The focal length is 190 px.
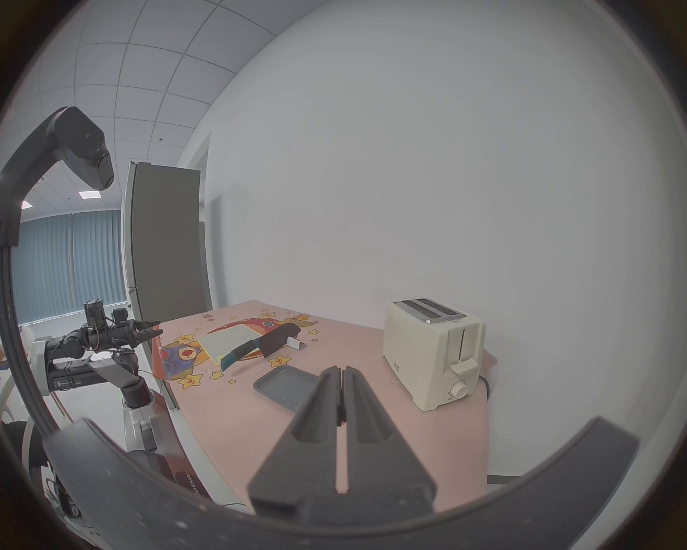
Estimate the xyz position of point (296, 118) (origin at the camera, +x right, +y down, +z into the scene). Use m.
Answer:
(-0.230, -0.786, 0.748)

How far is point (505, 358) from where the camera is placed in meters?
0.42

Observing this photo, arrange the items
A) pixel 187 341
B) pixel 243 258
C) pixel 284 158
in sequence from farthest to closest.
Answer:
1. pixel 243 258
2. pixel 284 158
3. pixel 187 341

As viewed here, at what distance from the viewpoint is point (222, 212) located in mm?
1242

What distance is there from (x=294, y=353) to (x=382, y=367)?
0.25m

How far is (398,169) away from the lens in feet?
1.78

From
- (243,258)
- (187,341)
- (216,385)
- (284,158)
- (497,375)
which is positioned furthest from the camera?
(243,258)

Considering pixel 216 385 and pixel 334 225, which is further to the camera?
pixel 334 225

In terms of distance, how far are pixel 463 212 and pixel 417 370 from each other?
44.1cm

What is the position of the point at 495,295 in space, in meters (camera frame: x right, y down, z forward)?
(0.434, 0.060, 0.432)

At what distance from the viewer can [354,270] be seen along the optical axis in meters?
0.68

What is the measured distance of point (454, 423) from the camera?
0.764 ft

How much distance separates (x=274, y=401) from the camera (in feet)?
1.03

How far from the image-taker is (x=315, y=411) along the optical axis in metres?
0.06

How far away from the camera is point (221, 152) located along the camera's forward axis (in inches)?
48.67

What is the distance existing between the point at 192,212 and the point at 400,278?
4.485 feet

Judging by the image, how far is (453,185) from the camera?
461 mm

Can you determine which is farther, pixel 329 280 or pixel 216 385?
pixel 329 280

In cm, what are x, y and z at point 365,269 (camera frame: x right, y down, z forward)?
(8.2, -1.8, 65.7)

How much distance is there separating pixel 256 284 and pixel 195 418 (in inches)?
34.79

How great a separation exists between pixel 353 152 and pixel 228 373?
0.81 m

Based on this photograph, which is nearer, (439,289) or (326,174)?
(439,289)

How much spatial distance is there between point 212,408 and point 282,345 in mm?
276
